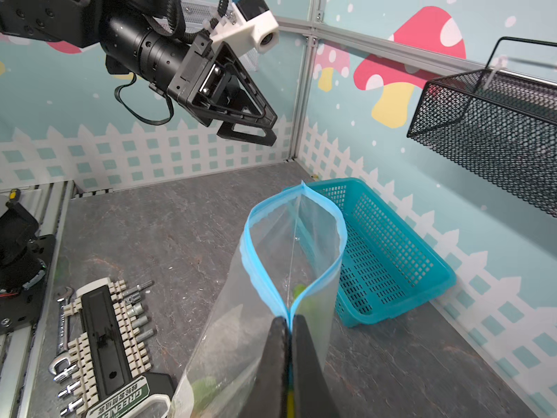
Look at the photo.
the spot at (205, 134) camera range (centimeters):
78
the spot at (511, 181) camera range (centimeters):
27
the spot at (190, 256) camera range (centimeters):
55
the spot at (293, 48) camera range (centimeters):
74
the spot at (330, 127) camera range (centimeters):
78
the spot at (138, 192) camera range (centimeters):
69
